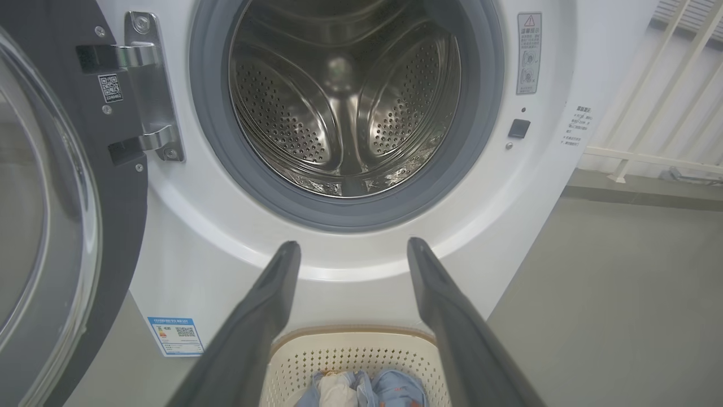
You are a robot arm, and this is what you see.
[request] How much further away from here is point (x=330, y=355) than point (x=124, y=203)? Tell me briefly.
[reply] Point (x=330, y=355) is more remote from the camera than point (x=124, y=203) by 22.1 cm.
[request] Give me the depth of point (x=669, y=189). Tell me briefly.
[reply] The estimated depth of point (x=669, y=189) from the camera is 144.1 cm.
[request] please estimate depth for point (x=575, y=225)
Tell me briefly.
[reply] Point (x=575, y=225) is at a depth of 112.7 cm.
